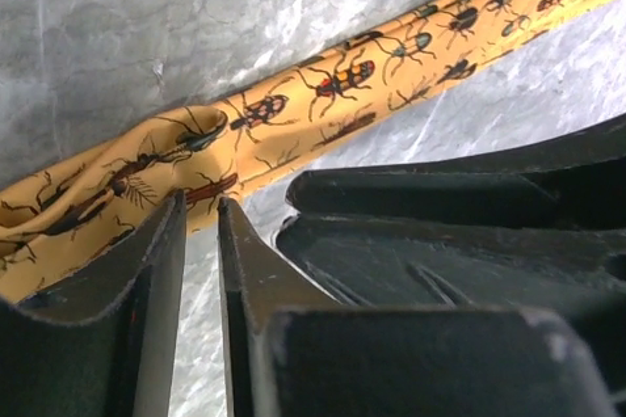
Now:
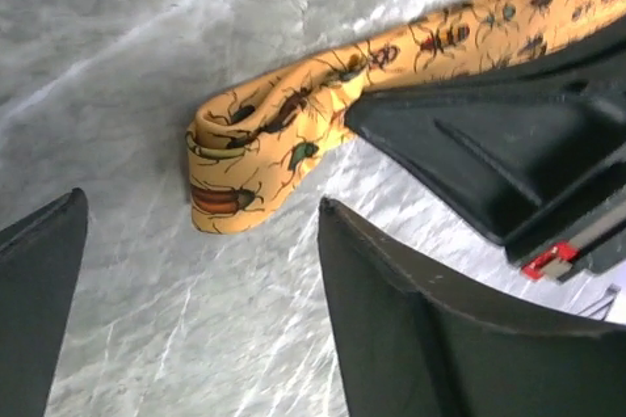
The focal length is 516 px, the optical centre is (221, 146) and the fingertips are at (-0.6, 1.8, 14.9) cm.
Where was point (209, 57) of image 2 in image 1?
[29, 149]
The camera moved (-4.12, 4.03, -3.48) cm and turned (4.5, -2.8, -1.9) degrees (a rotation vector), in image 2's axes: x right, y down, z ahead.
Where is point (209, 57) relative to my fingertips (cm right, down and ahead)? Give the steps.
Match in image 1: (29, 149)
Lens distortion: small
Corrected for the turn = (29, 149) rotated by (-4.5, 2.8, 1.9) degrees = (56, 183)
Disparity in x = 56 - 209 = -153 px
Pixels from centre = 56 - 221 = -165 px
Depth = (focal length * move right - pixels from centre * move ahead) / disparity = (516 * (-4.12) - (-165) * (-3.48)) / (-153) = (-2125.92 - 574.2) / (-153) = -2700.12 / (-153) = 17.6 cm
Right of the camera = (x - centre x) * depth / focal length = (209 - 221) * 17.6 / 516 = -0.4 cm
Down from the camera = (y - centre y) * depth / focal length = (57 - 146) * 17.6 / 516 = -3.0 cm
Offset = (right, down, depth) - fingertips = (-0.4, -3.0, 17.6) - (-0.6, 1.8, 14.9) = (0.2, -4.8, 2.7) cm
Between the fingers? no
